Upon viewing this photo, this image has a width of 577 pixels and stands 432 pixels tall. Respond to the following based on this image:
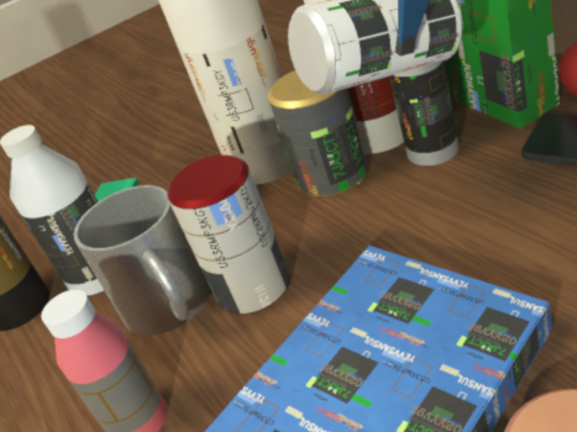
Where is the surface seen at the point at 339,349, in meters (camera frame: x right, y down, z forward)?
(0.036, 0.094, 0.499)

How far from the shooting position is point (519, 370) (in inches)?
18.16

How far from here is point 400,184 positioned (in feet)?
2.204

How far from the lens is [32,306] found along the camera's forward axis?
26.35 inches

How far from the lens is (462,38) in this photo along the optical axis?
68.9 cm

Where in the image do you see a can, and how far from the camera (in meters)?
[319,136], 0.642 meters

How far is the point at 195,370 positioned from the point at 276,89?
26.3 cm

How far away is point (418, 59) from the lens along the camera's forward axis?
20.61 inches

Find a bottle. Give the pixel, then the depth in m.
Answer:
(104,369), 0.478 m

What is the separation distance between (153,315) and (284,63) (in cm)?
47.8

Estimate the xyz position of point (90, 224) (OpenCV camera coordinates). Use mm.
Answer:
(-166, 6, 604)

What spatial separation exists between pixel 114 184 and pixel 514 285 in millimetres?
420

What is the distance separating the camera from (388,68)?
51.4 centimetres

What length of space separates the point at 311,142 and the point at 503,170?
7.08 inches

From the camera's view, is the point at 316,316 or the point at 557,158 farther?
the point at 557,158

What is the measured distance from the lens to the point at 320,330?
51.9 cm

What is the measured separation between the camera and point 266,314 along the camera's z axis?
1.928 ft
